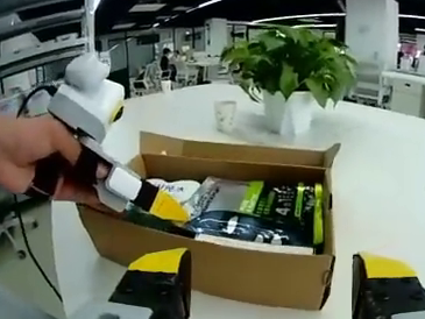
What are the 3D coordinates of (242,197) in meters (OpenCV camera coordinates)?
(0.036, 0.046, 0.296)

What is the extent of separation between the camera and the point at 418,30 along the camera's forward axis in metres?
3.720

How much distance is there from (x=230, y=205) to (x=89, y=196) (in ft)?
0.510

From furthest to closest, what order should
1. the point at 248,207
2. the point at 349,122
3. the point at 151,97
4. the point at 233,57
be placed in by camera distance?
the point at 151,97, the point at 349,122, the point at 233,57, the point at 248,207

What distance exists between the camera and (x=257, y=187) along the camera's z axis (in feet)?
1.026

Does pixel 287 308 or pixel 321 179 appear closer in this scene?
pixel 287 308

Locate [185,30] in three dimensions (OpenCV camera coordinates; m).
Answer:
(-0.845, -3.284, 5.783)

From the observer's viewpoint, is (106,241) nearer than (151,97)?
Yes

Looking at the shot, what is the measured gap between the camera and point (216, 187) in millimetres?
323

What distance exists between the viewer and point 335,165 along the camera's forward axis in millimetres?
469

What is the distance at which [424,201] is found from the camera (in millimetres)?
302

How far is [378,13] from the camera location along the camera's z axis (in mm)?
3660

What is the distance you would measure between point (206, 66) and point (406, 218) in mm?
5178

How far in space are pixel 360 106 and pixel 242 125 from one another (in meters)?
0.583

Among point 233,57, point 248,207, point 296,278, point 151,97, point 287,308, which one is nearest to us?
point 296,278

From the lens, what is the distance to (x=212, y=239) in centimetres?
23.3

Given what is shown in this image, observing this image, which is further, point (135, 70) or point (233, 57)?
point (135, 70)

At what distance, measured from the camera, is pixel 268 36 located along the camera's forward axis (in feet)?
1.715

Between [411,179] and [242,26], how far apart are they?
236.97 inches

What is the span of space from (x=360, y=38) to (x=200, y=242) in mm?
5765

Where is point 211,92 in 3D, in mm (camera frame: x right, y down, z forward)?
(-15, -401, 1456)

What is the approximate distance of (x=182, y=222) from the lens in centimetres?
25.5

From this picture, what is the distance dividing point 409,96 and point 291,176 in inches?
118.80
